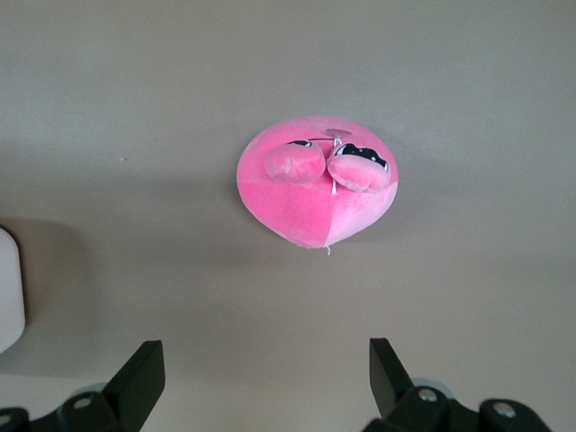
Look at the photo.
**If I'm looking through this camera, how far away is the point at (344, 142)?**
About 12.9 inches

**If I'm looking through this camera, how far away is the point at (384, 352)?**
About 5.2 inches

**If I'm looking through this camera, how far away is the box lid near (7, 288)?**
About 19.2 inches

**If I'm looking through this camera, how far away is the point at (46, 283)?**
About 20.9 inches

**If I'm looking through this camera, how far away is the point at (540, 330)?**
About 19.9 inches

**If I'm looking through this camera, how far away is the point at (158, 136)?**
About 19.0 inches

